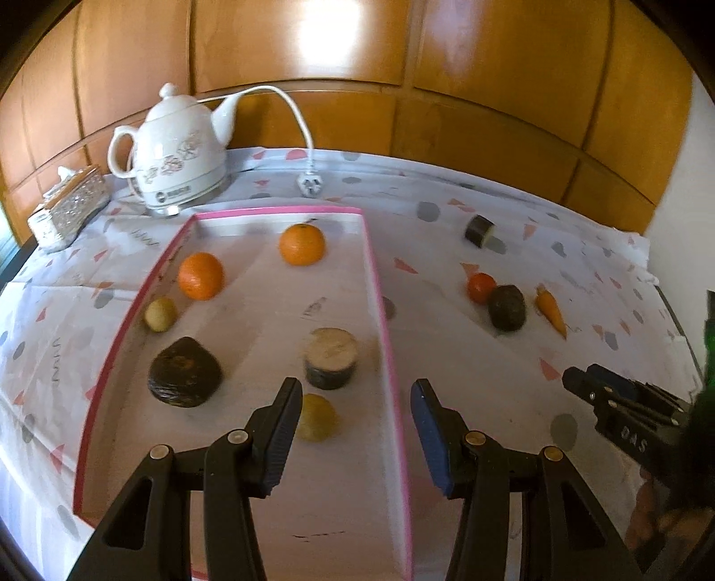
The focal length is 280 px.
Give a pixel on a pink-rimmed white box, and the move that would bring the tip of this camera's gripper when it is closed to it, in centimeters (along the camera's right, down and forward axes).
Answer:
(335,290), offset (-1.6, -5.1, 9.3)

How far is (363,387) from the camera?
169 millimetres

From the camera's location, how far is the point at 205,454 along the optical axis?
0.228 ft

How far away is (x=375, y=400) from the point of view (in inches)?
6.43

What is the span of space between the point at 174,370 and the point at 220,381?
3.5 centimetres

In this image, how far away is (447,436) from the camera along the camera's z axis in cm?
7.7

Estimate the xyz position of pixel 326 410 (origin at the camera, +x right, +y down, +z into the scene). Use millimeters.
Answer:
(-15, 52, 137)

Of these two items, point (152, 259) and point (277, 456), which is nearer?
point (277, 456)

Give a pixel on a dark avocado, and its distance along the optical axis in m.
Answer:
(184, 379), 0.130 m

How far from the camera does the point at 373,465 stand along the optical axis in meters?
0.136

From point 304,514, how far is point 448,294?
0.211 meters

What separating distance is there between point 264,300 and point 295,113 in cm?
26.2

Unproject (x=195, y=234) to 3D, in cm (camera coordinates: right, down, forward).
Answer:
(-17.3, -8.3, 25.3)

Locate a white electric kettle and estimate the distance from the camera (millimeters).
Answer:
(174, 157), 259 millimeters

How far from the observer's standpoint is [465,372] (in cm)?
18.5

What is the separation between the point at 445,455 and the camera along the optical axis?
0.229ft

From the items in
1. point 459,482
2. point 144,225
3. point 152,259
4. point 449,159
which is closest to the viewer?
point 459,482

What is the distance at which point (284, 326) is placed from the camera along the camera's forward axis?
195mm

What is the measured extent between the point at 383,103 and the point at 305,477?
0.495 metres

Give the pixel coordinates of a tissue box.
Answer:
[67, 208]

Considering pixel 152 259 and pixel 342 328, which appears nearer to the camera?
pixel 342 328
